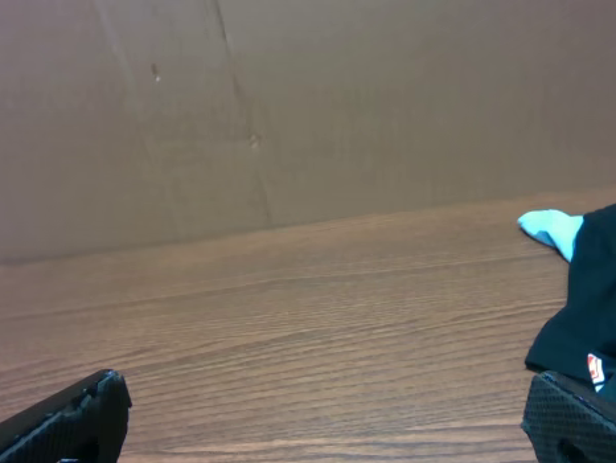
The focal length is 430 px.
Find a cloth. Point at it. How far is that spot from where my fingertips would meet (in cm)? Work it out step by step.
Where the fingertips would meet: at (325, 394), depth ≈ 9.5 cm
Cloth: at (549, 225), depth ≈ 48.9 cm
Ahead = object depth - fingertip depth = 48.9 - 9.5 = 39.4 cm
Right of the fingertips ≈ 25.5 cm
Down from the fingertips ≈ -4.7 cm
Straight-line distance = √(ahead² + right² + down²) = √(39.4² + 25.5² + (-4.7)²) = 47.2 cm
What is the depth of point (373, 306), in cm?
43.1
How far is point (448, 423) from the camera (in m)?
0.29
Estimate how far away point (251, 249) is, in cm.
59.4
